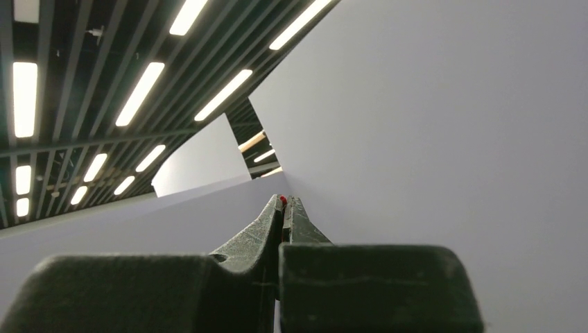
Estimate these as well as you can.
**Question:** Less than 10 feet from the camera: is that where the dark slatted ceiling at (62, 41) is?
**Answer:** yes

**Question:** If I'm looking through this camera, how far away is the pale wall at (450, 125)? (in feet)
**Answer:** approx. 2.0 feet

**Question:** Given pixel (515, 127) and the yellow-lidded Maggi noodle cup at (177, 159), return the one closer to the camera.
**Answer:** I don't see the yellow-lidded Maggi noodle cup anywhere in the frame.

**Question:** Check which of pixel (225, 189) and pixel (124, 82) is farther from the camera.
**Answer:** pixel (124, 82)

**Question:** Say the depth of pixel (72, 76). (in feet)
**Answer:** approx. 7.0 feet

